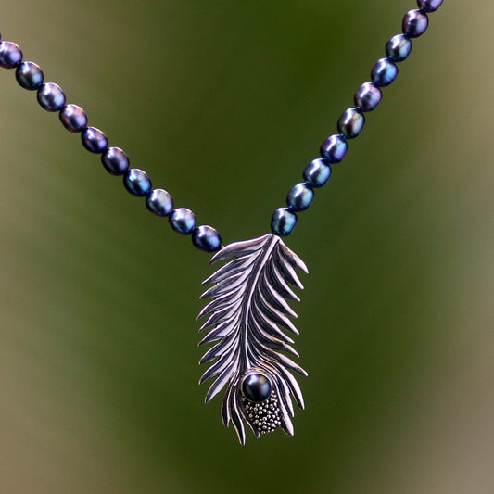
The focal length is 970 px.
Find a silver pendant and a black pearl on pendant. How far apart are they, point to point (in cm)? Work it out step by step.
Silver pendant: pixel (253, 335), depth ~ 23.3 cm
Black pearl on pendant: pixel (256, 387), depth ~ 22.8 cm
Difference in the image plane ~ 1.2 cm
Depth difference = 23.3 - 22.8 = 0.5 cm
Straight-line distance = sqrt(difference in the image plane**2 + depth difference**2) = sqrt(1.2**2 + 0.5**2) = 1.3 cm
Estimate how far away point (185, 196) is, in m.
0.240
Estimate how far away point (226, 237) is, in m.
0.240
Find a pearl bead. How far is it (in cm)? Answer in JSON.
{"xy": [283, 221], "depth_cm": 22.8}
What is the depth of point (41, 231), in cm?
23.7
